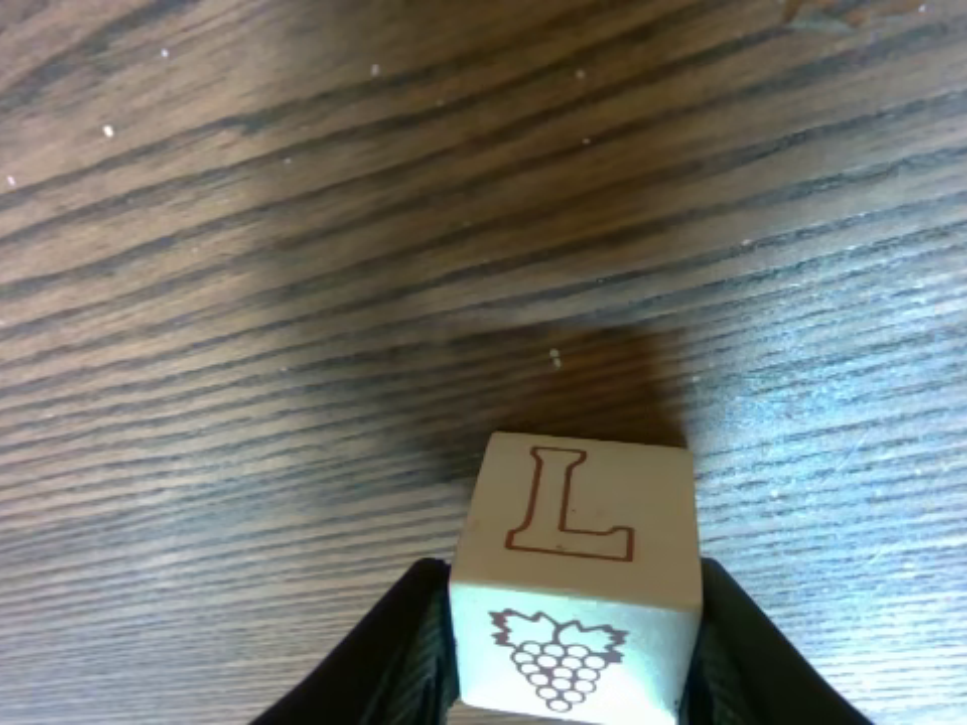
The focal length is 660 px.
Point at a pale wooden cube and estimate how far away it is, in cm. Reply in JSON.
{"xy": [577, 562], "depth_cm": 8.2}
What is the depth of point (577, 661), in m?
0.084
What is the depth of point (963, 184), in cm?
7.3
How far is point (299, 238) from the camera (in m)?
0.089
